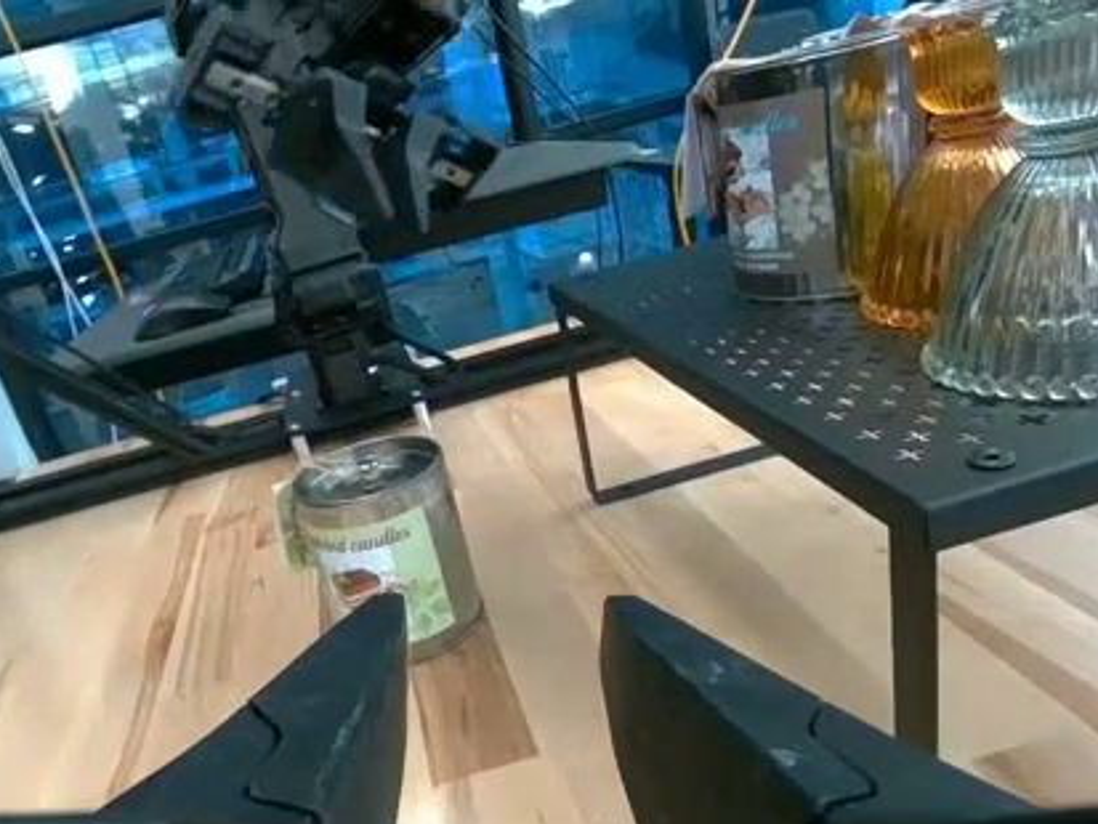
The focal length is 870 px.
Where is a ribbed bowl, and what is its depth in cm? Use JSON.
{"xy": [1086, 320], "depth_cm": 20.4}
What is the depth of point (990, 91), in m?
0.252
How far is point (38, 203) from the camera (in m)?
3.214
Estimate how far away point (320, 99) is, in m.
0.419
